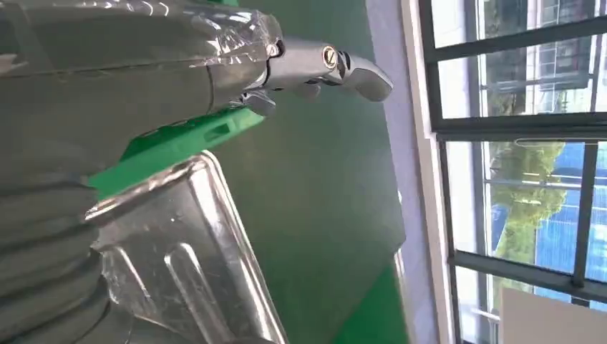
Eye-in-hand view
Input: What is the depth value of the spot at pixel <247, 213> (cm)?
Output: 36.1
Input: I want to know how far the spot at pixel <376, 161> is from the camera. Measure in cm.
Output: 61.3
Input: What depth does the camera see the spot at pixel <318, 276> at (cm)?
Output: 48.1
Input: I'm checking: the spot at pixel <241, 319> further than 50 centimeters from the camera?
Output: No.
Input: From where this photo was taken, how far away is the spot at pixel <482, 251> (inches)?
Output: 112.1
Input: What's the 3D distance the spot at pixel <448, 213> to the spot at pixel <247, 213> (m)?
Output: 2.767
